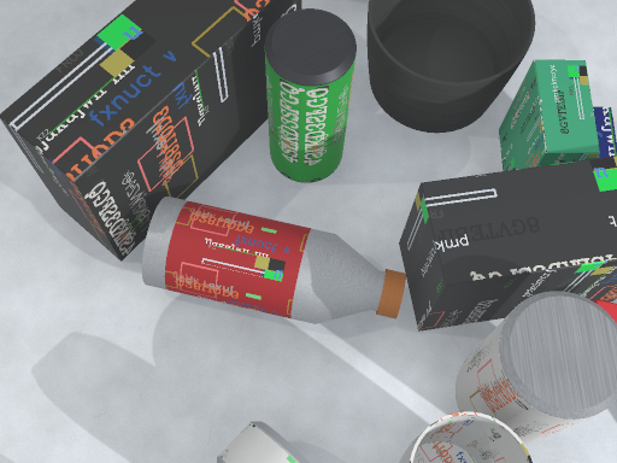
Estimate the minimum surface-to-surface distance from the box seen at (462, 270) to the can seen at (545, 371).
17 millimeters
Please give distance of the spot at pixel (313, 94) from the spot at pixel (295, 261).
101 millimeters
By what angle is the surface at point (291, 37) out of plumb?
90 degrees
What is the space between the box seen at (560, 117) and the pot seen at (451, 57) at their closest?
8 millimeters
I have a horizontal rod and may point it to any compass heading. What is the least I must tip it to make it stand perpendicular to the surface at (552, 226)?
90 degrees
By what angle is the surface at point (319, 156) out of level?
90 degrees
